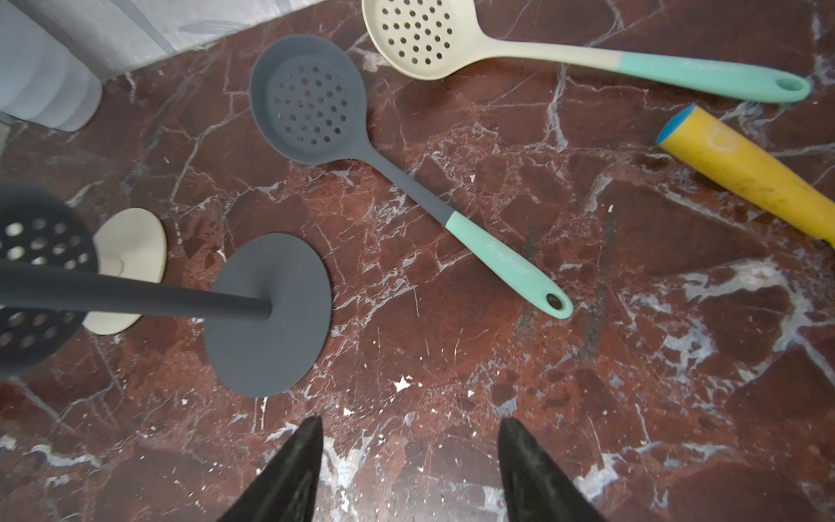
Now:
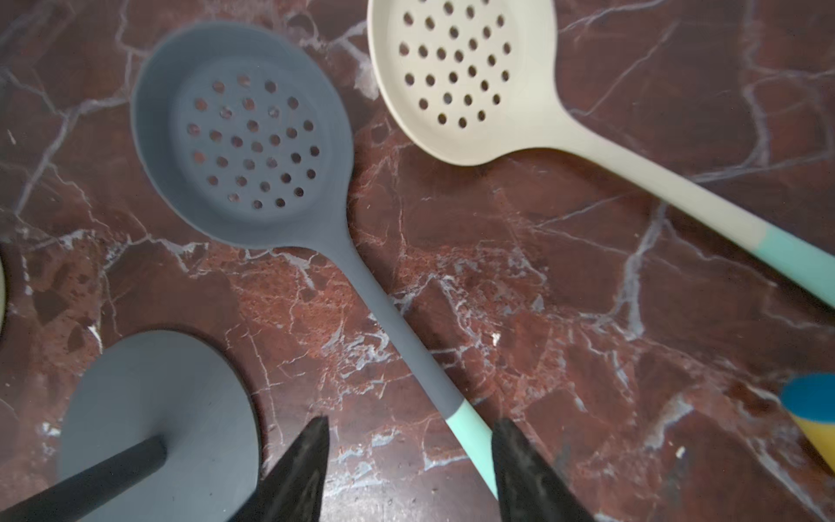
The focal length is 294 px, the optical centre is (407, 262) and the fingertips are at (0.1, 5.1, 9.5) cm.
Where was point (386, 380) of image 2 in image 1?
[406, 224]
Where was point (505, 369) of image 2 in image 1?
[482, 193]
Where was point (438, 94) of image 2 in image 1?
[409, 47]
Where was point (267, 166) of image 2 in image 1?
[318, 116]
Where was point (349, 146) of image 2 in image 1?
[364, 95]
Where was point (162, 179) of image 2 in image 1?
[263, 128]
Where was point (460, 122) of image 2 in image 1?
[426, 60]
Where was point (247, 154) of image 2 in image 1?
[306, 110]
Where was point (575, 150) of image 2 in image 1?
[500, 54]
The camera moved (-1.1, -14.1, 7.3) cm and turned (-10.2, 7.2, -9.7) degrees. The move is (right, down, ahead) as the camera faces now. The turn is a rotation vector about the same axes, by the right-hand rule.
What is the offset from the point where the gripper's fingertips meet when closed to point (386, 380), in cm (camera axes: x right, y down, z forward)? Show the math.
Same point in image 1: (406, 224)
Lens distortion: small
With the camera's turn undone = (406, 224) rotated by (10.2, -7.2, 9.7) degrees = (379, 166)
Parallax in y = 166 - 380 = -214 px
Pixels from centre = 166 - 262 = -96 px
Depth = (focal length × move down - pixels from centre × move ahead) / parallax = (294 × (-14.1) - (-96) × 7.3) / (-214) = (-4145.4 - (-700.8)) / (-214) = -3444.6 / (-214) = 16.1 cm
Right of the camera ≈ -1.2 cm
Down from the camera ≈ 6.0 cm
Offset = (right, down, depth) - fingertips = (-1.2, 6.0, 16.1) - (0.1, 5.1, 9.5) = (-1.3, 0.9, 6.6) cm
Between the fingers? no
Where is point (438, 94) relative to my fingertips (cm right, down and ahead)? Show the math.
Same point in image 1: (409, 47)
Lens distortion: small, but non-square pixels can throw off triangulation
Estimated depth ≈ 15.3 cm
Right of the camera ≈ 1.6 cm
Down from the camera ≈ -8.2 cm
Offset = (right, down, depth) - fingertips = (1.6, -8.2, 15.3) - (0.1, 5.1, 9.5) = (1.5, -13.3, 5.8) cm
Between the fingers? no
